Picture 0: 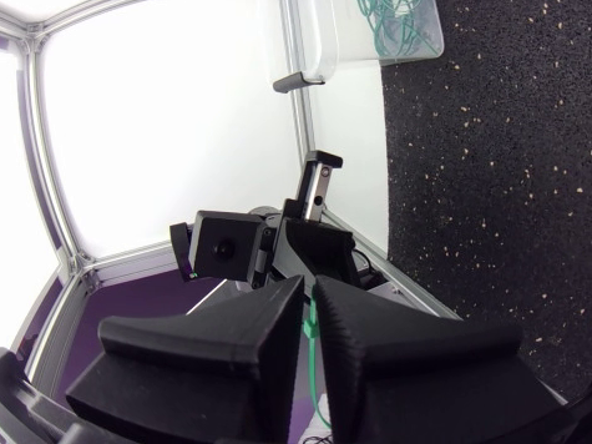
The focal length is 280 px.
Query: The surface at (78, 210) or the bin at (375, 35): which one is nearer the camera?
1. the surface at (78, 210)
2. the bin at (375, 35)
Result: 2.
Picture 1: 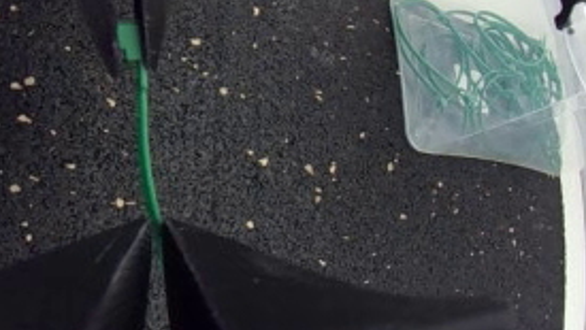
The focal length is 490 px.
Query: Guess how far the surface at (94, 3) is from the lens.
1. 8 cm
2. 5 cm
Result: 1.
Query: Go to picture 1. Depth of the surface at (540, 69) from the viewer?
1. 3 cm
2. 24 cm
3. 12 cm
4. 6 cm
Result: 2.
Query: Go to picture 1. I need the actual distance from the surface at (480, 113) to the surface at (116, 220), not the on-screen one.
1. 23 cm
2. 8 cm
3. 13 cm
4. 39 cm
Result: 1.
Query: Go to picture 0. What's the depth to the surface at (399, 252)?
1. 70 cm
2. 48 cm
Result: 2.
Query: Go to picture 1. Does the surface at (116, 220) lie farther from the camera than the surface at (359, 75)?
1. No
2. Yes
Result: 1.
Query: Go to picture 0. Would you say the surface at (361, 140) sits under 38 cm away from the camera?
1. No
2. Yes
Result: 1.
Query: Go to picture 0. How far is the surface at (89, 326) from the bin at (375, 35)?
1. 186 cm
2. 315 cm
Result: 1.
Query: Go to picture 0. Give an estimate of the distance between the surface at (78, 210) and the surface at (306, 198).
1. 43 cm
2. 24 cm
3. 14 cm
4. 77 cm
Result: 4.
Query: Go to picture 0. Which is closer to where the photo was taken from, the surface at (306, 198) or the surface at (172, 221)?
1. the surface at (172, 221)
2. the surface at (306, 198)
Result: 2.
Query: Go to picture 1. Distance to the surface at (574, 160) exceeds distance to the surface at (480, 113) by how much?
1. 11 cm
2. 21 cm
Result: 1.
